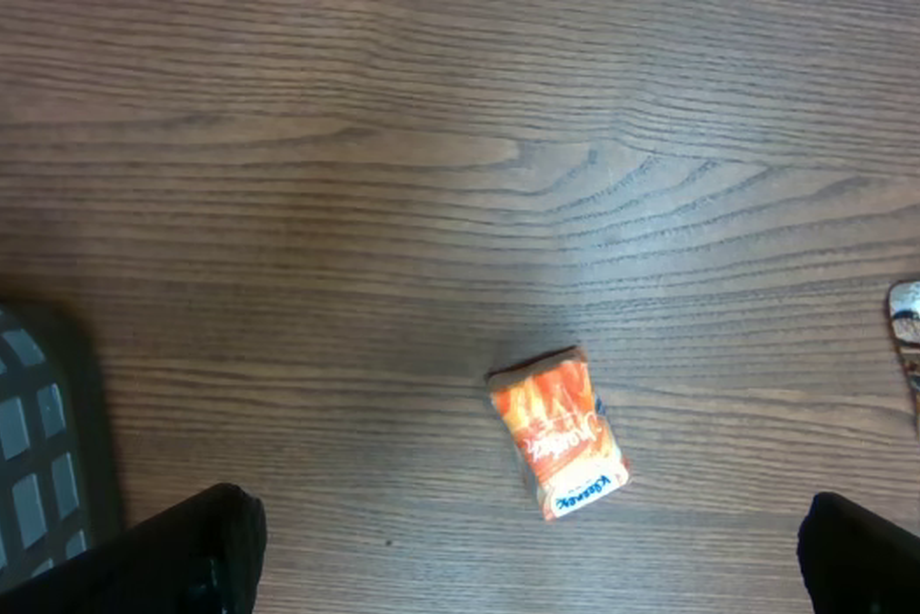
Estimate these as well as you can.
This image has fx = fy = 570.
The fingertips would draw even with the small orange packet after a forward move of 160 millimeters.
The arm's lateral step to align the jaws with the small orange packet is 8 millimeters to the right.
